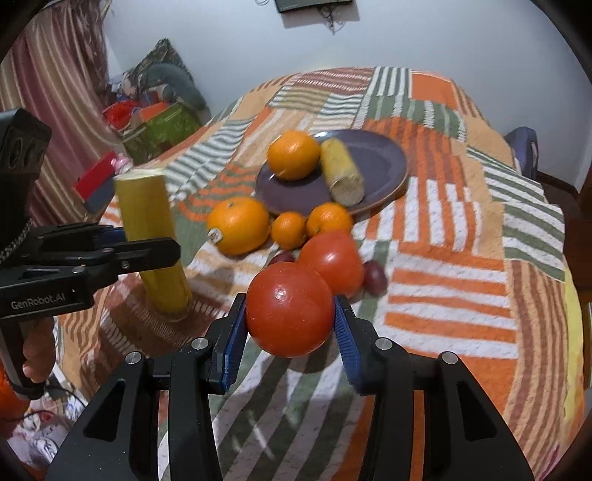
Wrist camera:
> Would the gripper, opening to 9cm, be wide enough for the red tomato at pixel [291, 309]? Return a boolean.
True
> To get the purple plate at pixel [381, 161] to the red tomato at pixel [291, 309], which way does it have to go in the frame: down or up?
Down
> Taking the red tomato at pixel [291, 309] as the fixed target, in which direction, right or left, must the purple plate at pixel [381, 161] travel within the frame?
Left
